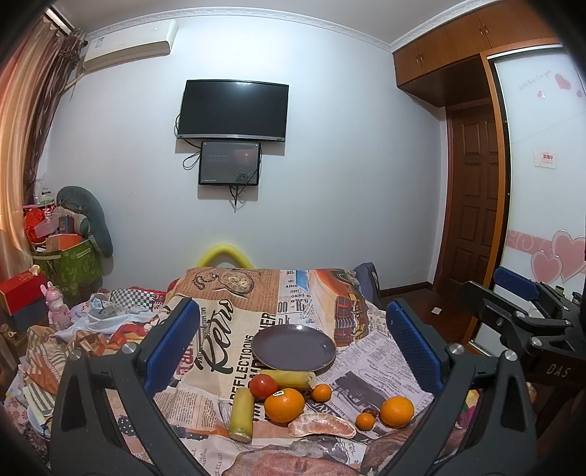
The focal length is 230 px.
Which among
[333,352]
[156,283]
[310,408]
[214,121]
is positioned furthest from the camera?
[156,283]

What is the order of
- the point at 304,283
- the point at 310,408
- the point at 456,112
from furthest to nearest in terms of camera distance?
the point at 456,112, the point at 304,283, the point at 310,408

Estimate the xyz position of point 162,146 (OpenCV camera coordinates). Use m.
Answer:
(-0.895, -0.610, 1.264)

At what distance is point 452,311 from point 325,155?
1.844m

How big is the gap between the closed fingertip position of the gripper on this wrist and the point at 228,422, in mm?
318

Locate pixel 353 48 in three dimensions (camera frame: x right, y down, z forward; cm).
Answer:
(53.8, -168.7, 145.0)

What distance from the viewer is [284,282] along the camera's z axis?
2.721ft

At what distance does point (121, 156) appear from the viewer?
3.859 feet

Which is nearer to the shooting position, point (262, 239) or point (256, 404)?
point (256, 404)

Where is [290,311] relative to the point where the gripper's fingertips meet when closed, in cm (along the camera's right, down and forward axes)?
(-0.7, 19.8, 53.9)

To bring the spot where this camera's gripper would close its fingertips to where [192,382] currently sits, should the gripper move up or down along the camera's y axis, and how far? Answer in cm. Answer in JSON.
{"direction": "down", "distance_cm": 24.0}

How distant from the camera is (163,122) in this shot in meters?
1.226

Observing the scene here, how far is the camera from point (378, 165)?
5.690ft

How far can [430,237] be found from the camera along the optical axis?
6.840 feet

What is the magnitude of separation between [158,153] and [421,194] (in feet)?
7.460

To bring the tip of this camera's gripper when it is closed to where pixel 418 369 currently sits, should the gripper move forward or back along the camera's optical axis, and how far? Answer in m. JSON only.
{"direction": "back", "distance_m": 0.057}

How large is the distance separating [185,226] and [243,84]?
41.90 inches

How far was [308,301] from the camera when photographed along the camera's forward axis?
2.348 feet

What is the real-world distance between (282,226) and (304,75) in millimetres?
1202

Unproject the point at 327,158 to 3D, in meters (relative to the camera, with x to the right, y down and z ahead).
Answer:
(0.252, -0.580, 1.604)

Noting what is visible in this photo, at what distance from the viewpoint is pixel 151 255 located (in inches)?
54.18

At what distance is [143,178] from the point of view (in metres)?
1.264

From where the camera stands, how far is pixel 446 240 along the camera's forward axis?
1.952m

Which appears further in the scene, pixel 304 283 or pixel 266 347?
pixel 304 283

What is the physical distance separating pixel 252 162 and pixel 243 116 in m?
0.327

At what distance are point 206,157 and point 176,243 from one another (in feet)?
2.022

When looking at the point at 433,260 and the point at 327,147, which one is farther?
the point at 433,260
